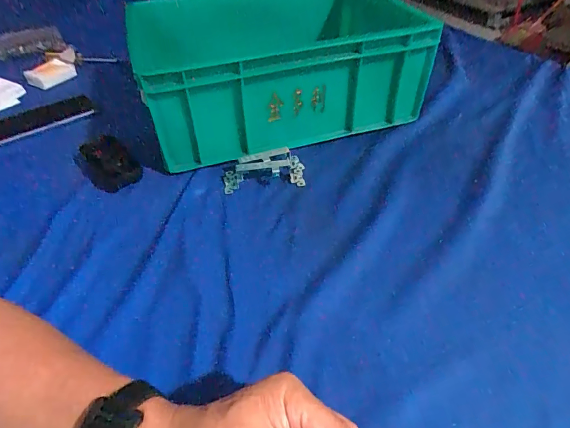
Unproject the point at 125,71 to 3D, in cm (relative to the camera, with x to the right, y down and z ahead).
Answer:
(-31.3, -27.8, 75.0)

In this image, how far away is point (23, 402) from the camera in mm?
264

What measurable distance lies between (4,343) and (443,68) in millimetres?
730

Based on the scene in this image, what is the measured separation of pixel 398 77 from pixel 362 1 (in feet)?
0.989

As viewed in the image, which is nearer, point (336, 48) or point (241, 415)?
point (241, 415)

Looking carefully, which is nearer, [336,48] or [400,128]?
[336,48]

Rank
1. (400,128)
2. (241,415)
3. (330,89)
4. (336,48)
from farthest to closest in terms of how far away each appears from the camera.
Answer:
(400,128), (330,89), (336,48), (241,415)

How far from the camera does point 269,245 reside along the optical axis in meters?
0.512

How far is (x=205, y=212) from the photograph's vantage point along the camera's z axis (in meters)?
0.517

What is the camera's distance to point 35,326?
306 millimetres

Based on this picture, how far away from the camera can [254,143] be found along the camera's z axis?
22.10 inches

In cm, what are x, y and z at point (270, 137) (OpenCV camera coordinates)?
(-2.1, -11.0, 55.9)

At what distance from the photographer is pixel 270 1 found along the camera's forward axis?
0.692m

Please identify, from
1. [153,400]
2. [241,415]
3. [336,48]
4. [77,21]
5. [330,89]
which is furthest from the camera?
[77,21]

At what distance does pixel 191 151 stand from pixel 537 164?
47.5 centimetres

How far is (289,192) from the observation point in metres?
0.522

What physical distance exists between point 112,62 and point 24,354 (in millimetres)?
631

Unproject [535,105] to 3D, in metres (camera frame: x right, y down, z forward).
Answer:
(0.413, -0.179, 0.650)

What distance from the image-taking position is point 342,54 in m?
0.488

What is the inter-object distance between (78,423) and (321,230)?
342 millimetres

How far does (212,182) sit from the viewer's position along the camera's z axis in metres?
0.523

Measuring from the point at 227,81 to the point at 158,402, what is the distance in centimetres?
35.4
